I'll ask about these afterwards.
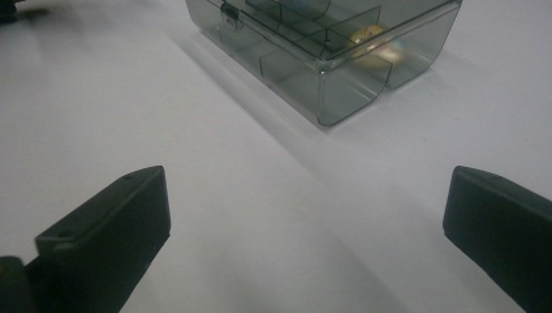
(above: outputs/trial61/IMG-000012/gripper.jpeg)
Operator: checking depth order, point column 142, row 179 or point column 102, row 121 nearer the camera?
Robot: point column 142, row 179
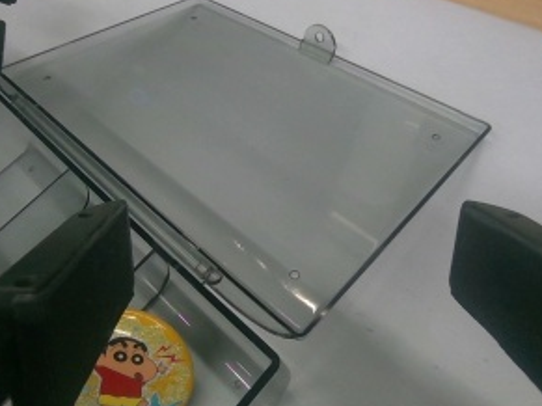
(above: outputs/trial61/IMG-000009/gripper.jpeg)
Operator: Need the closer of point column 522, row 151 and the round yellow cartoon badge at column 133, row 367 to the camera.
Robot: the round yellow cartoon badge at column 133, row 367
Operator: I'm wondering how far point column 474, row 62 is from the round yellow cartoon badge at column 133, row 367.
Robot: about 7.6 in
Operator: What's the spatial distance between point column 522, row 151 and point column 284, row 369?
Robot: about 5.0 in
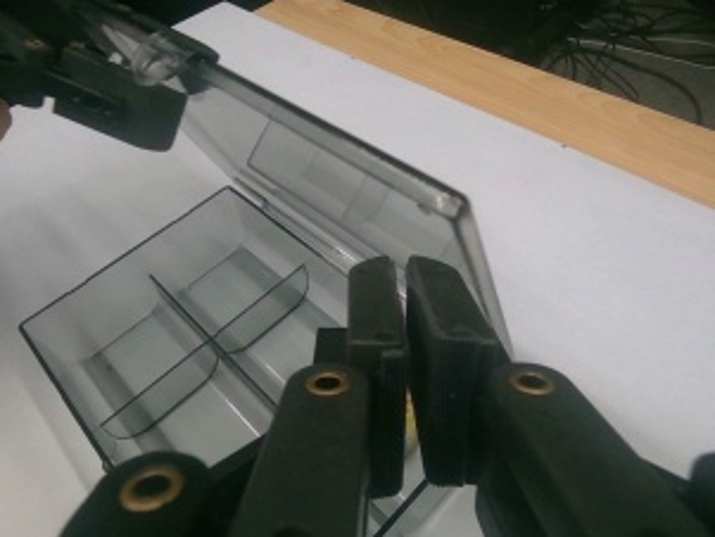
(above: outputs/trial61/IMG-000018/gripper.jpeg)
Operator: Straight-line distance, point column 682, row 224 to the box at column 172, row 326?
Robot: about 11.3 in
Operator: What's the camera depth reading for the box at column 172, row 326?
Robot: about 11.0 in
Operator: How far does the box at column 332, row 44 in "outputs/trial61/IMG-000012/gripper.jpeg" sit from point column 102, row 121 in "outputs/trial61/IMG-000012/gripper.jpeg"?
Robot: about 6.9 in
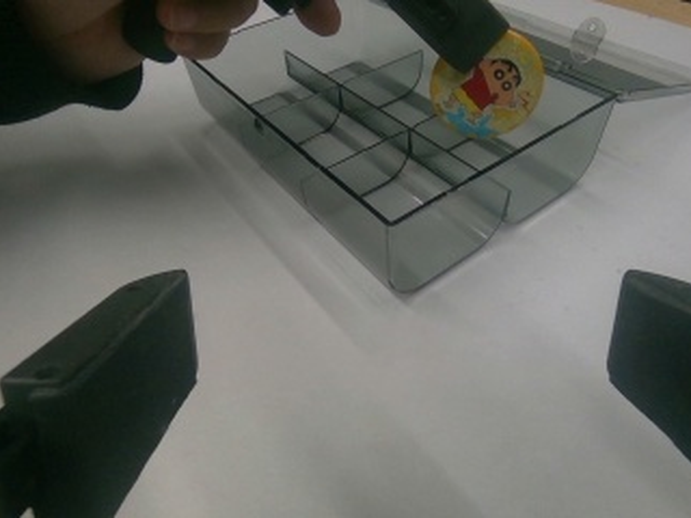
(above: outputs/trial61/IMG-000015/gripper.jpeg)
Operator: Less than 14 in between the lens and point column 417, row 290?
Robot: yes
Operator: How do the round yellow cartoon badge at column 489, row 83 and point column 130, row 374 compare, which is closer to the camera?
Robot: point column 130, row 374
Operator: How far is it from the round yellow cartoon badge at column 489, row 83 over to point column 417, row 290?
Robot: about 3.4 in
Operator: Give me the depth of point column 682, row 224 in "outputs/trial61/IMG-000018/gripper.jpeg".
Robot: about 11.4 in
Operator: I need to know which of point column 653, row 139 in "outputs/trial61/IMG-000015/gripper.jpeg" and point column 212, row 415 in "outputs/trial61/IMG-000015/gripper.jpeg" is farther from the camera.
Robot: point column 653, row 139 in "outputs/trial61/IMG-000015/gripper.jpeg"
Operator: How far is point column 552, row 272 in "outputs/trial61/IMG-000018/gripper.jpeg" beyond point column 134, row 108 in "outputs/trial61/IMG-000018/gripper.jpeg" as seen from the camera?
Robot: about 4.3 in
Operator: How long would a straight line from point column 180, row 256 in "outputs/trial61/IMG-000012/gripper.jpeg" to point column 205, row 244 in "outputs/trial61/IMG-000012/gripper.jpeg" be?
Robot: about 0.5 in
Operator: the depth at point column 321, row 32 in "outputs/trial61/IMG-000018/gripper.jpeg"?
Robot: about 20.3 in
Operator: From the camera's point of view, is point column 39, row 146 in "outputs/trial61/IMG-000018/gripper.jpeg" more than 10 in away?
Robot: yes
